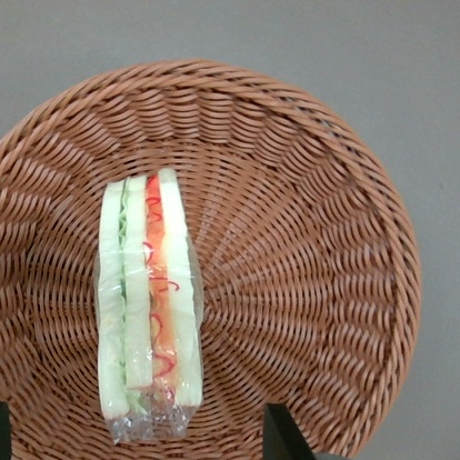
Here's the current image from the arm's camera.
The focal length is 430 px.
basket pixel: [302, 333]
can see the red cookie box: NO
